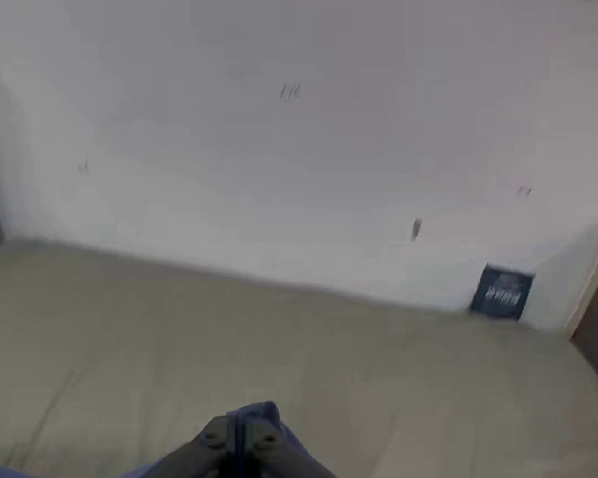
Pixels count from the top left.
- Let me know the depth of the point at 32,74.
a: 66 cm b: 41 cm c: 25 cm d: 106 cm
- a
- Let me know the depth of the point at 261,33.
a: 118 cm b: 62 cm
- b
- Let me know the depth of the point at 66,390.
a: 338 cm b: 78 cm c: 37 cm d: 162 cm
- c
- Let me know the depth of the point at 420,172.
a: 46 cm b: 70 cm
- b
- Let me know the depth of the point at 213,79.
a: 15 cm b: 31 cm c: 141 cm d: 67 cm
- d
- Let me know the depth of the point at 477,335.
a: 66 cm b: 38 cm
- a
